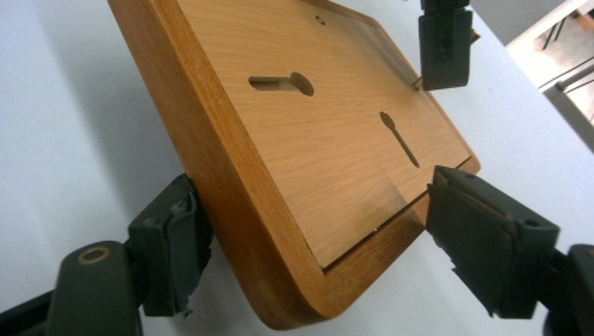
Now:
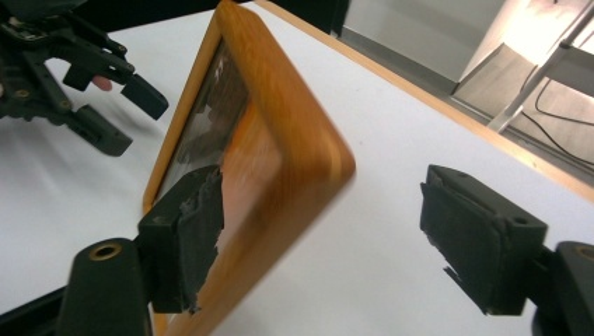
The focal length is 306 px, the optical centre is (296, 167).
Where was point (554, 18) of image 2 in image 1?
[539, 62]
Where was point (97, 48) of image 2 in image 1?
out of view
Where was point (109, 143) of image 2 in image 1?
moved
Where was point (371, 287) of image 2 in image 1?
hidden
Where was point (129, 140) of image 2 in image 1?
moved
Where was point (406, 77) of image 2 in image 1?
hidden
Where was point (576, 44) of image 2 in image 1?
[565, 89]
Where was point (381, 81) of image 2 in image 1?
[497, 38]
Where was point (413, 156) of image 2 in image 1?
[530, 122]
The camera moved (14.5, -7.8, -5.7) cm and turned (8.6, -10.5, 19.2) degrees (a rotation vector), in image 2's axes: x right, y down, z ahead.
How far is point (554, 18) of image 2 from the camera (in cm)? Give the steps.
In image 1: (539, 62)
Lens distortion: small
Corrected for the turn = (539, 62) rotated by (-8.6, 10.5, -19.2) degrees = (576, 8)
Shift in x = 576 - 554 = 22 px
Pixels from centre = 576 - 296 = 280 px
Depth = (focal length × move right - pixels from centre × move ahead) / shift = (306 × 14.5 - 280 × (-5.7)) / 22 = (4437 - (-1596)) / 22 = 6033 / 22 = 274.2 cm
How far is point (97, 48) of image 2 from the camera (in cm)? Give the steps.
In image 1: out of view, so can't triangulate
Depth by eye ≈ 25.0 cm
